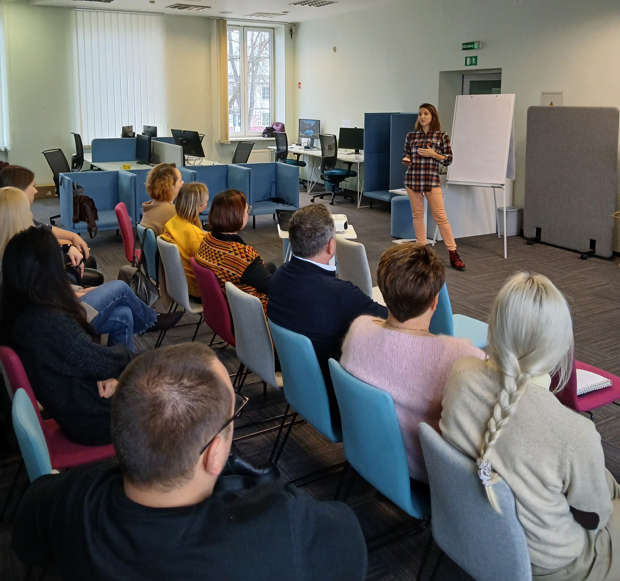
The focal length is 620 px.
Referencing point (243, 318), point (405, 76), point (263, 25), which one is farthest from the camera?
point (263, 25)

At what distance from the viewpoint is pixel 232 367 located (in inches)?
147

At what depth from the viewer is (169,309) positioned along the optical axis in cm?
405

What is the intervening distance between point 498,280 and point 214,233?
327cm

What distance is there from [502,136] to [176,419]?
6.24 metres

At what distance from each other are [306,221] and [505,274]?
3783 millimetres

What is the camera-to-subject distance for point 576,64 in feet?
21.3

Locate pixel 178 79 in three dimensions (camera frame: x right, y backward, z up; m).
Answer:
(-2.30, -10.92, 3.70)

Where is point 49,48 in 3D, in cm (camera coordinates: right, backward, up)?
(-411, -983, 383)

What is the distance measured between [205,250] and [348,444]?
1.56m

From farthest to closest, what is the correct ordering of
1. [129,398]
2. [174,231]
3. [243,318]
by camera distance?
[174,231] > [243,318] > [129,398]

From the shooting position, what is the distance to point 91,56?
10117mm

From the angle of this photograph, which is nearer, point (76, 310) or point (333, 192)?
point (76, 310)

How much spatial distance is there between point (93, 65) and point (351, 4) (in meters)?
4.30

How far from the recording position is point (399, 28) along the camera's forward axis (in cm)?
895

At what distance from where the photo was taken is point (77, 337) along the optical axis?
6.67 feet

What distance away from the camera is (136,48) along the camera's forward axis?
10453mm

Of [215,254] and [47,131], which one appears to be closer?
[215,254]

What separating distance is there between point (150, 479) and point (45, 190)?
1033cm

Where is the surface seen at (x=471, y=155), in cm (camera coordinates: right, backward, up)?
(176, -679, 148)

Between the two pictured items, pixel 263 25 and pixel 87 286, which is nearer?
pixel 87 286

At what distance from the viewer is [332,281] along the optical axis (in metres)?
2.29

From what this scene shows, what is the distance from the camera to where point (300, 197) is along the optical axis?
10203 millimetres
